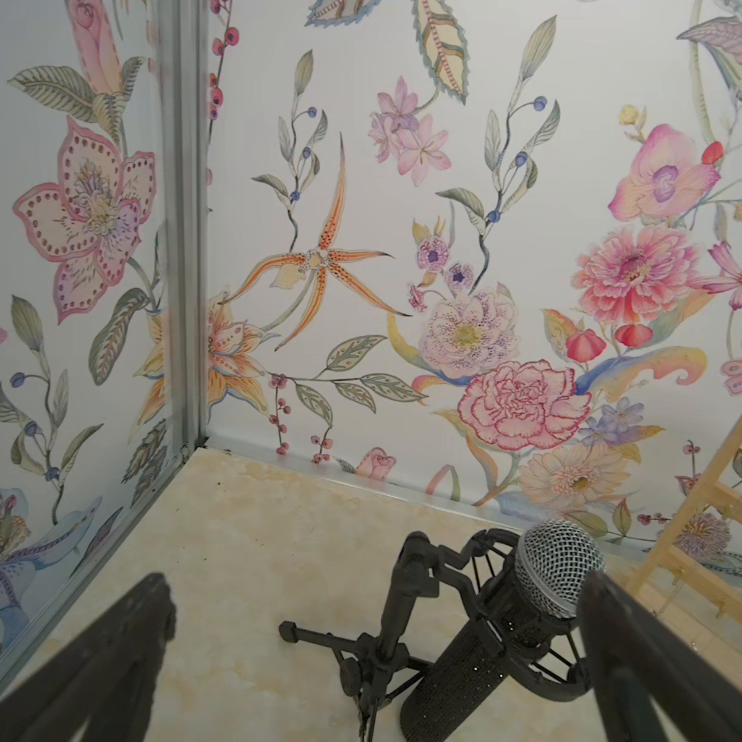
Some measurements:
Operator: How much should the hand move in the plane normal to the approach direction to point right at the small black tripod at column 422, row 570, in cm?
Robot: Move the gripper 2.7 cm right and 12.9 cm down.
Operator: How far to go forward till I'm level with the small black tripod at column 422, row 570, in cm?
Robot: Roughly 10.7 cm ahead of the tips.
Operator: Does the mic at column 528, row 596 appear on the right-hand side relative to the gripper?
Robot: Yes
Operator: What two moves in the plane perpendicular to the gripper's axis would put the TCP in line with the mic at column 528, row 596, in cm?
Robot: The in-plane displacement from the gripper axis to the mic at column 528, row 596 amounts to 8.8 cm right and 13.6 cm down.
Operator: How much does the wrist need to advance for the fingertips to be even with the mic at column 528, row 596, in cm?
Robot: 9.6 cm or so.
